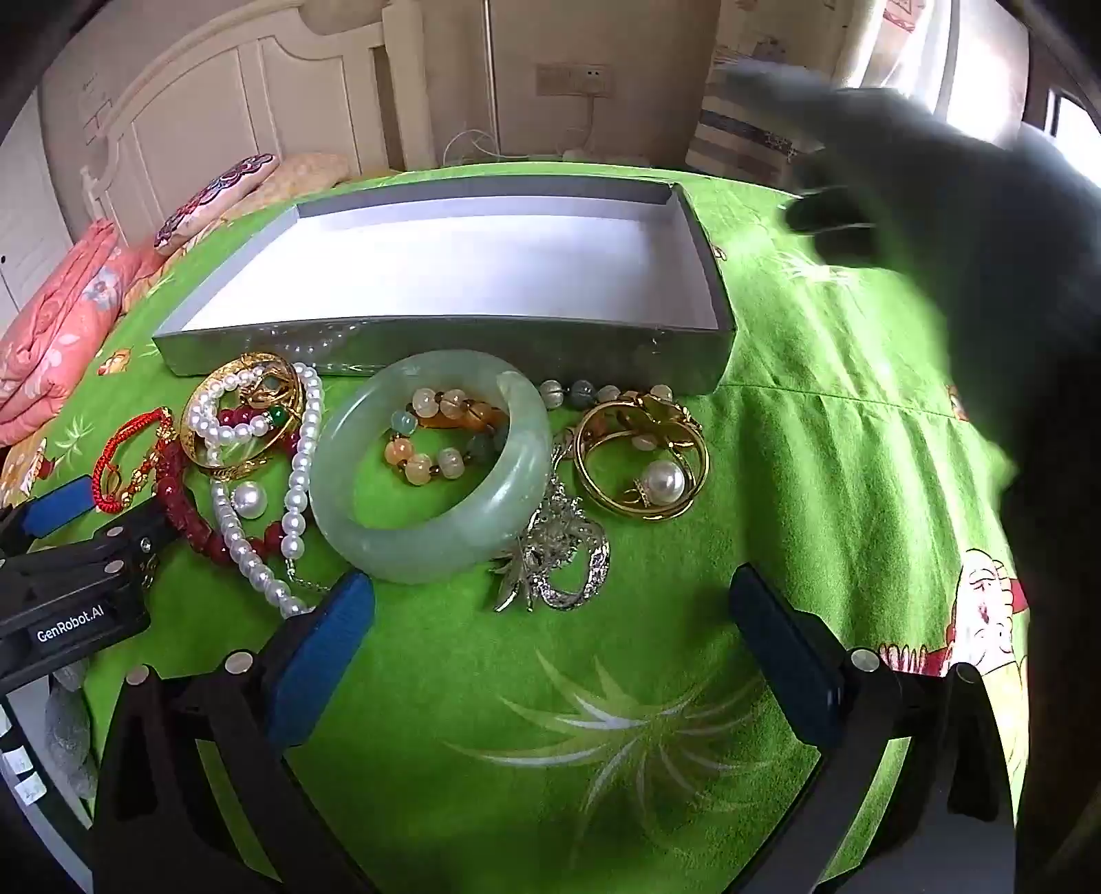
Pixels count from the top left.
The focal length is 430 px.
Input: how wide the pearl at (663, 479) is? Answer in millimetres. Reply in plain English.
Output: Measured across, the pearl at (663, 479) comes to 14 millimetres.
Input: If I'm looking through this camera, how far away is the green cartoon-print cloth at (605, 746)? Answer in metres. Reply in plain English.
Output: The green cartoon-print cloth at (605, 746) is at a depth of 0.089 metres.
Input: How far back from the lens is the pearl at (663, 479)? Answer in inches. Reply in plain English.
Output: From where the picture was taken, the pearl at (663, 479) is about 5.0 inches away.
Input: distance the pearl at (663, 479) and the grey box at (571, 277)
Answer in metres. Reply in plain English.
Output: As the crow flies, the pearl at (663, 479) to the grey box at (571, 277) is 0.129 metres.
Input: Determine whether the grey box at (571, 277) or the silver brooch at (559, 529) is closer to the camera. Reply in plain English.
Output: Depth-wise, of the grey box at (571, 277) and the silver brooch at (559, 529), the nearer is the silver brooch.
